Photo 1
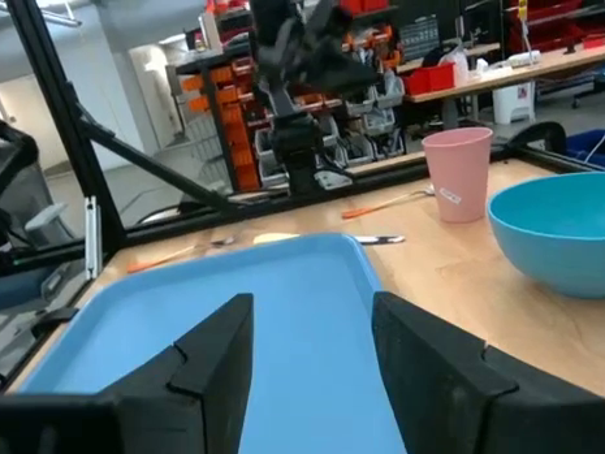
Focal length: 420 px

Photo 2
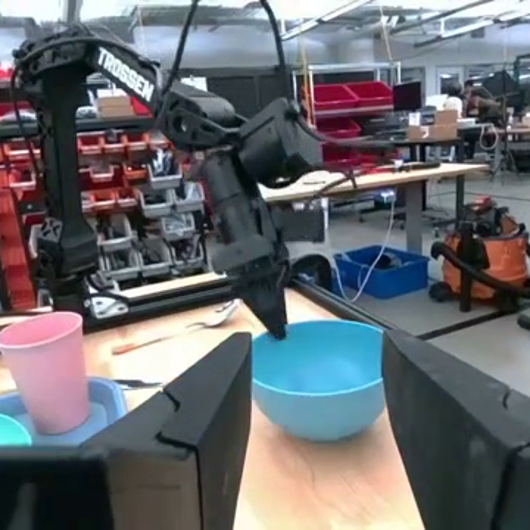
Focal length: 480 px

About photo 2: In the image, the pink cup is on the left.
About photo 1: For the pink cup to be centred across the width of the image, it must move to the left.
